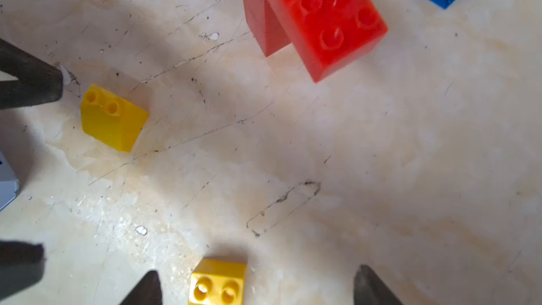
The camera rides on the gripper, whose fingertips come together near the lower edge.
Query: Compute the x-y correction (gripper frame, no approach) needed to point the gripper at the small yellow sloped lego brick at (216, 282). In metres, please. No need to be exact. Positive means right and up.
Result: (-0.02, -0.06)
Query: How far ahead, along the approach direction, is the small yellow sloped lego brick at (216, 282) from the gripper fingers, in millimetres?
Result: 49
